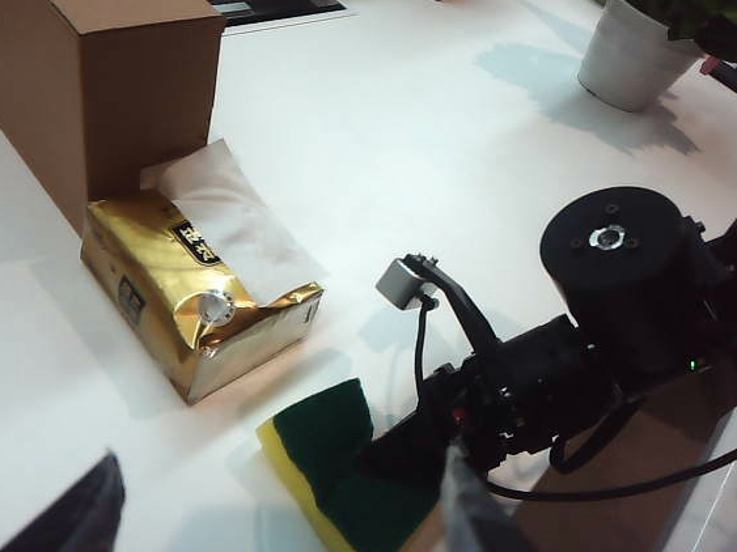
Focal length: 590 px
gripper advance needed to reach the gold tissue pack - 227 mm
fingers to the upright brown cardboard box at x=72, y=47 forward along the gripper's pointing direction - 263 mm
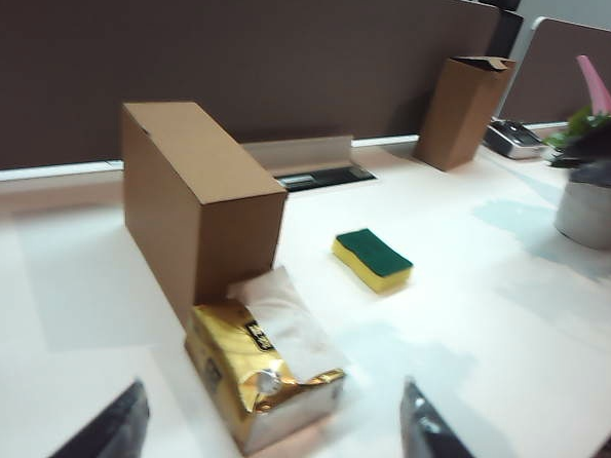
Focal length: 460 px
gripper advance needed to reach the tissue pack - 218 mm
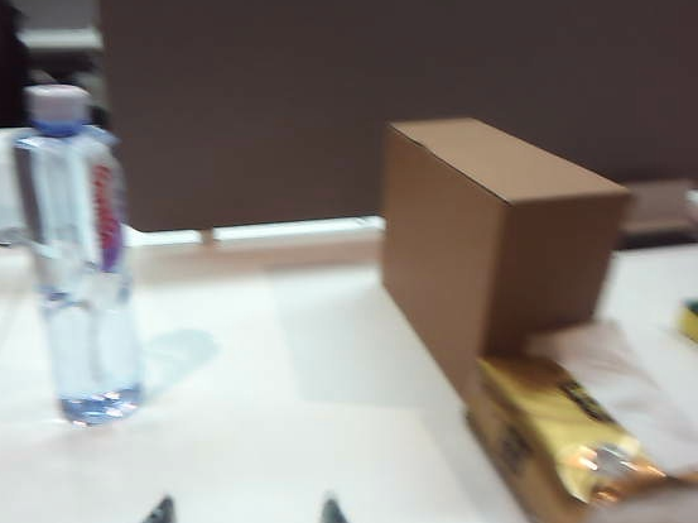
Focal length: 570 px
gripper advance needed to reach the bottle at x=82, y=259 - 265 mm
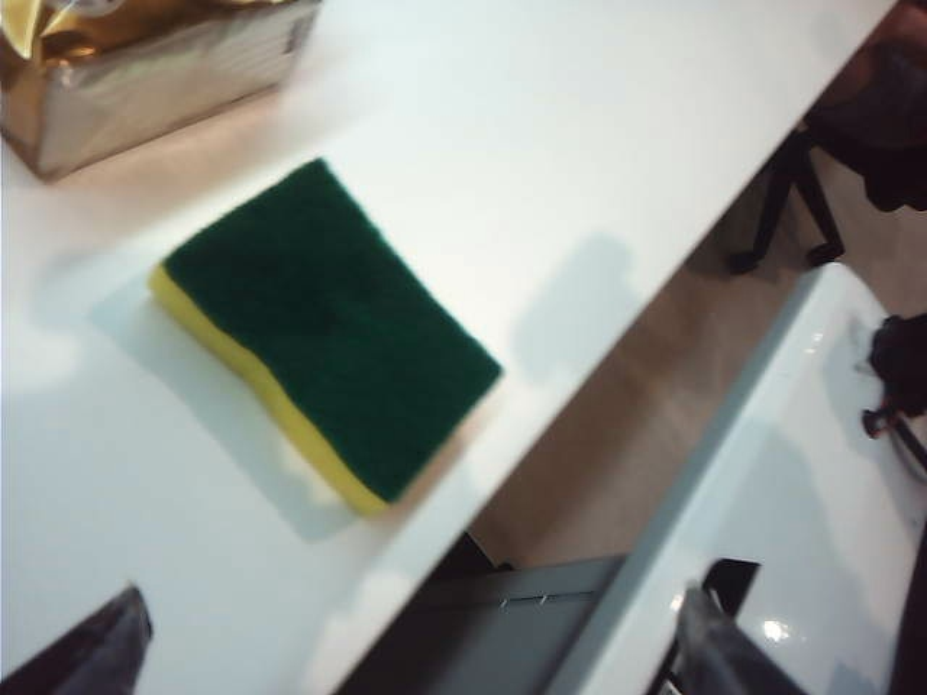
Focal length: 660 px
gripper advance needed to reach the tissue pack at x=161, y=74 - 146 mm
